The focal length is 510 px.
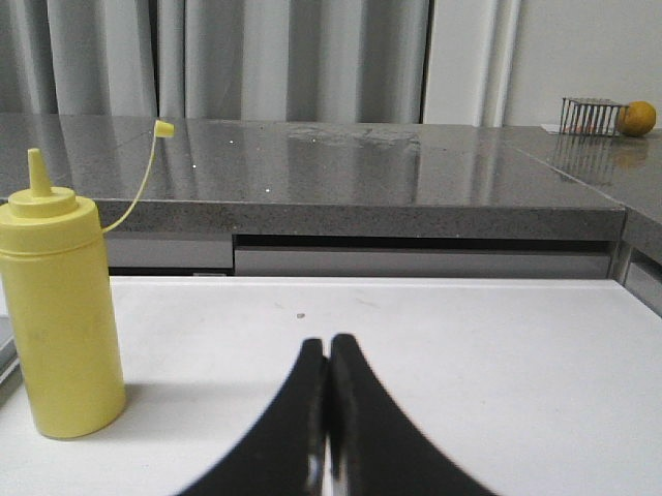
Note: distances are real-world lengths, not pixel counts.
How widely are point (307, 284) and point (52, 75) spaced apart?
35.19 inches

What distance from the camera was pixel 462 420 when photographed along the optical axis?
391 mm

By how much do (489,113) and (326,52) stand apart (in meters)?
0.398

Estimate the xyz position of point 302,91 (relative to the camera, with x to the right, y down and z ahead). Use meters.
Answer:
(-0.058, -0.332, 1.169)

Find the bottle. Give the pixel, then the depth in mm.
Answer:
[61, 309], 326 mm

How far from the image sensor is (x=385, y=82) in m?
1.194

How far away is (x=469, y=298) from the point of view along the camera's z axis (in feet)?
1.884

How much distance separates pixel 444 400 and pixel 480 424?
0.034 meters

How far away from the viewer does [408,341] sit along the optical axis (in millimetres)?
489

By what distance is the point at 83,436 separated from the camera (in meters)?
0.364

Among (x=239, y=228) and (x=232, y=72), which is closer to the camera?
(x=239, y=228)

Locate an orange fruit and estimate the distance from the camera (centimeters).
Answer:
[639,118], 101.7 centimeters

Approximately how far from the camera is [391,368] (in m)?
0.450

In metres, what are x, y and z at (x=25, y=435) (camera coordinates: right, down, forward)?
(-0.214, 0.141, 0.364)

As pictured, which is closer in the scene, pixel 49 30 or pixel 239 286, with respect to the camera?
pixel 239 286

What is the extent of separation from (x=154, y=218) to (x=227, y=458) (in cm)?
53.7

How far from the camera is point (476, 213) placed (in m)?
0.579

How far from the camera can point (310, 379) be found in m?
0.091

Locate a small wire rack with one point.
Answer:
(589, 116)

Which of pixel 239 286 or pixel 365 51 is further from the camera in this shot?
pixel 365 51
